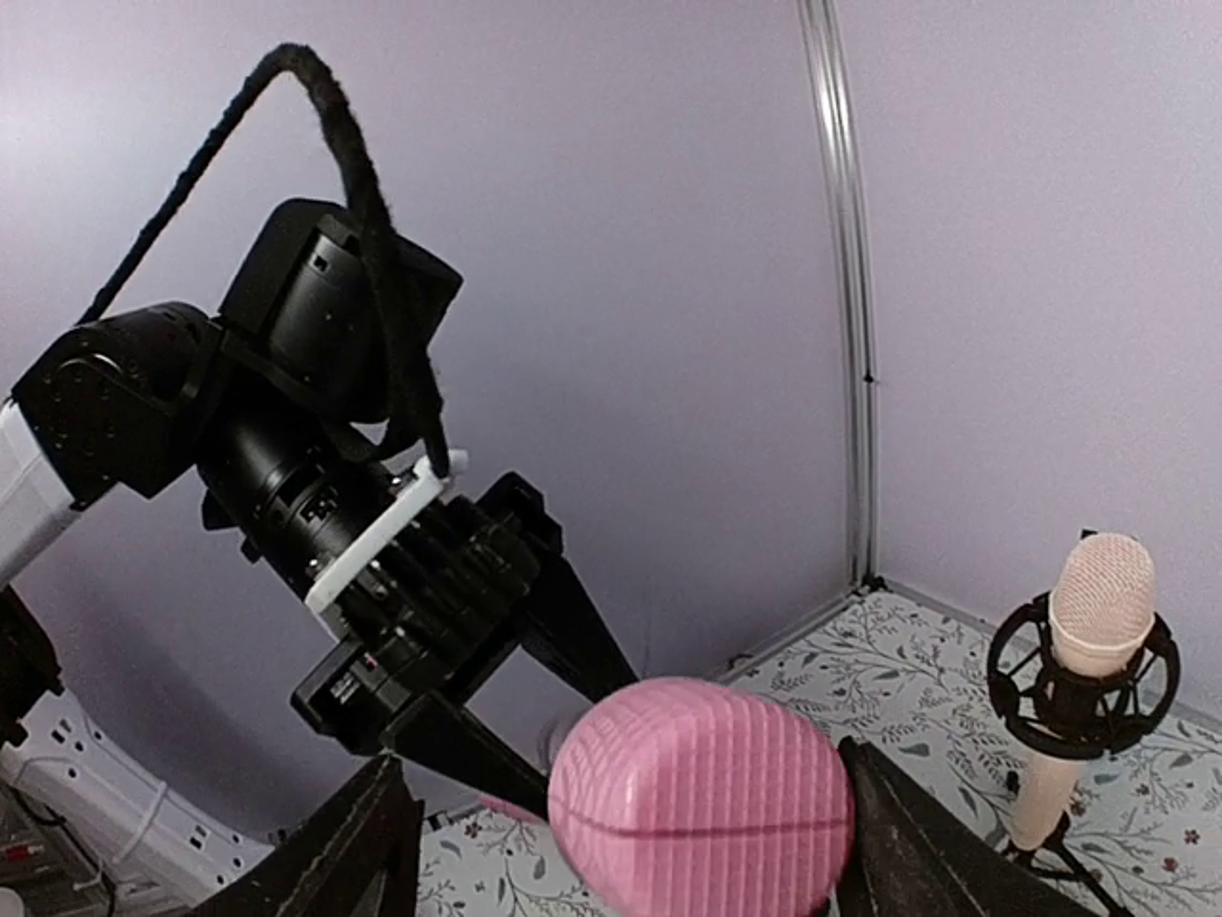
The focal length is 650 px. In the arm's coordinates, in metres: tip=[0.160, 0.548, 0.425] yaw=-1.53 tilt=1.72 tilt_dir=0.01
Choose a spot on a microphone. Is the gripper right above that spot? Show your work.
Microphone: at (1100, 602)
Where the gripper would land: (621, 787)
Error right in the picture ≈ 0.185 m
Error up in the picture ≈ 0.105 m
Picture right, in the arm's axes = (cos(yaw), sin(yaw)) = (cos(-1.53), sin(-1.53)) = (0.041, -0.999)
Picture up, in the arm's axes = (-sin(yaw), cos(yaw)) = (0.999, 0.041)
Move = error right × picture right + error up × picture up = 0.185 × (0.041, -0.999) + 0.105 × (0.999, 0.041) = (0.112, -0.181) m
Goal = tip + move = (0.160, 0.548) + (0.112, -0.181) = (0.272, 0.367) m
Distance to move = √(0.112² + (-0.181)²) = 0.213 m
Lined up (within 0.02 m)? 0.213 ≥ 0.02, so no
